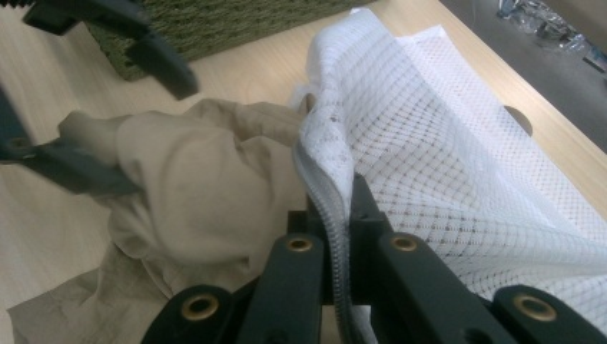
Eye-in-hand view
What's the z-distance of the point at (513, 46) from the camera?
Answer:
1.44 m.
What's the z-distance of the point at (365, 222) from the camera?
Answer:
0.08 m.
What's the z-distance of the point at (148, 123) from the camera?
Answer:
0.19 m.
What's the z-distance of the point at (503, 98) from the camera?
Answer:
0.38 m.
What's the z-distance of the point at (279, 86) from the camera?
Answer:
0.31 m.
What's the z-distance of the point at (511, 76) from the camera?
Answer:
0.40 m.
